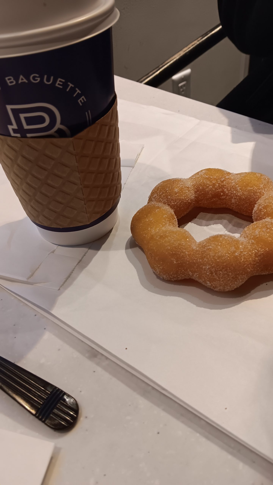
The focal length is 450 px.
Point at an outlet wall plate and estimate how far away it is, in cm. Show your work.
Location: (182, 83)
Edge pixels: (181, 95), (184, 69)
Size in the image = √((184 - 181)² + (95 - 69)²) = 26 px
True size ≈ 8.5 cm
Depth = focal length × true size / size in the image = 450 × 8.5 / 26 = 147.1 cm
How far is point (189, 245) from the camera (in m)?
0.600
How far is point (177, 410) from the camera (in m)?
0.509
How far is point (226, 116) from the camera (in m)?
0.917
